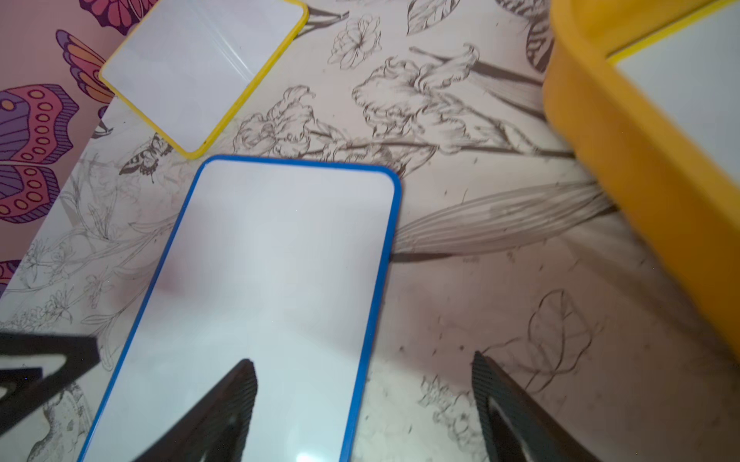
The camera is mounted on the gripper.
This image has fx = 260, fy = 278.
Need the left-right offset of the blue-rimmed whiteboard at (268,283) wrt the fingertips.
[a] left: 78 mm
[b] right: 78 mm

a

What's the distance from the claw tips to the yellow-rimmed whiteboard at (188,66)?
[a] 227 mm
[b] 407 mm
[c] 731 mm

b

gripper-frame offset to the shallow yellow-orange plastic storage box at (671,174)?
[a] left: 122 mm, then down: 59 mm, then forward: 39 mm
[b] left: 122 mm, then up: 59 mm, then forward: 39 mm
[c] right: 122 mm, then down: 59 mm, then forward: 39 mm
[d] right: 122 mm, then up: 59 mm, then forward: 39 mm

d

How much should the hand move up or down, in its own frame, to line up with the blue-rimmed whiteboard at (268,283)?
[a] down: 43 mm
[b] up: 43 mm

a

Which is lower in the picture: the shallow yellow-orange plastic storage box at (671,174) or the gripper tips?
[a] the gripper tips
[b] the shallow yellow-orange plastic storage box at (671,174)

a

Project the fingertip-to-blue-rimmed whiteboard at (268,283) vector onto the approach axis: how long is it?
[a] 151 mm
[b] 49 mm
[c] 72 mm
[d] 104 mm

d

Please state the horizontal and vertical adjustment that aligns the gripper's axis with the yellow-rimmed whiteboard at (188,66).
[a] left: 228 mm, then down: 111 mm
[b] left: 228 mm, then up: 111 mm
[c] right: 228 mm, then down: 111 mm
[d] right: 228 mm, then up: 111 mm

b

